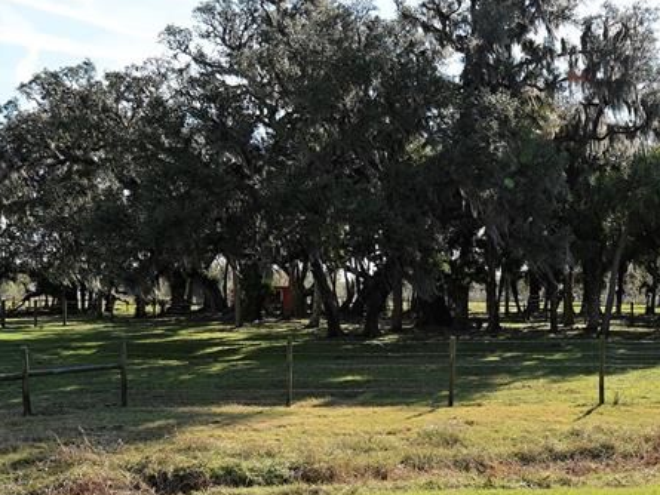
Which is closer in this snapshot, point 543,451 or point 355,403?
point 543,451

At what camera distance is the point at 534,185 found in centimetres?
2828

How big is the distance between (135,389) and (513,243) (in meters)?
15.1

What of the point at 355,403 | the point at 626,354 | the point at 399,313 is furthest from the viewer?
the point at 399,313

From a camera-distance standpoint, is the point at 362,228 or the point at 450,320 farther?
the point at 450,320

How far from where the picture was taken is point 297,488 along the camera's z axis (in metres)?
8.91

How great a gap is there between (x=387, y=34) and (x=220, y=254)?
9.15 meters

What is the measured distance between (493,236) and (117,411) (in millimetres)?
17294

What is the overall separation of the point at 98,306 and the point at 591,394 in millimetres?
48626

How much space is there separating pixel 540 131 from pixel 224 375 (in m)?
15.5

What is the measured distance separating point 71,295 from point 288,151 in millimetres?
43027

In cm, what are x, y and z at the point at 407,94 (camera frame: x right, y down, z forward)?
(237, -460, 2747)

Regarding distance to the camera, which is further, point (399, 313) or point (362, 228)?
point (399, 313)

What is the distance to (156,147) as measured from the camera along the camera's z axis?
29498 millimetres

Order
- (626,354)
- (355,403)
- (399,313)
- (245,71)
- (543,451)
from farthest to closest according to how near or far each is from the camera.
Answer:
1. (399,313)
2. (245,71)
3. (626,354)
4. (355,403)
5. (543,451)

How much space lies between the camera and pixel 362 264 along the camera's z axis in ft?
107

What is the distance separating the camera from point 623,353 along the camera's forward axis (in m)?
24.9

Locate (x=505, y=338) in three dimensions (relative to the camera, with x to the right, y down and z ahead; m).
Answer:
(6.33, 3.28, 32.09)

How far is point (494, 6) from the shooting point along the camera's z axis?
105ft

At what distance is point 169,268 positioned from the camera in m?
36.5

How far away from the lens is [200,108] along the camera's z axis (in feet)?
97.4

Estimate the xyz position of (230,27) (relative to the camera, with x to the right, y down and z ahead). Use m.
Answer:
(-3.38, -7.73, 33.22)

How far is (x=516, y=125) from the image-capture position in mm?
29475
